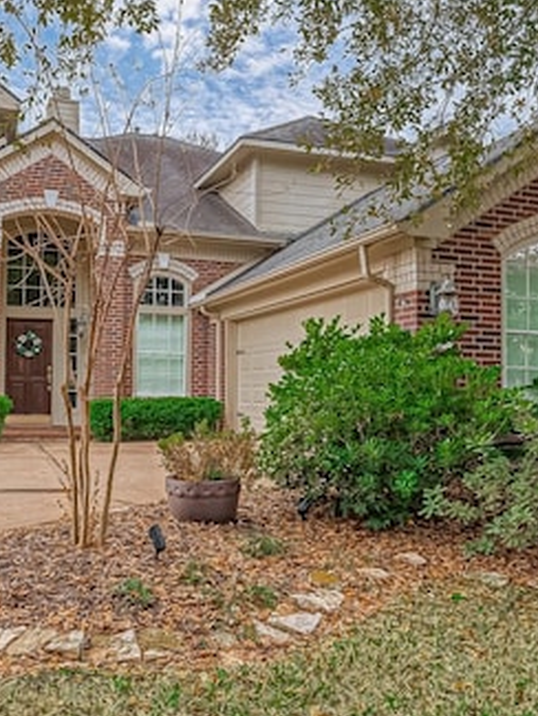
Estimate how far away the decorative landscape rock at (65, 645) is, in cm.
368.4
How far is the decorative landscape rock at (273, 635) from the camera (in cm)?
390.2
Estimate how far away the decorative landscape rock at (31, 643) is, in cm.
371.7
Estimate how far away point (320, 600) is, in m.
4.391
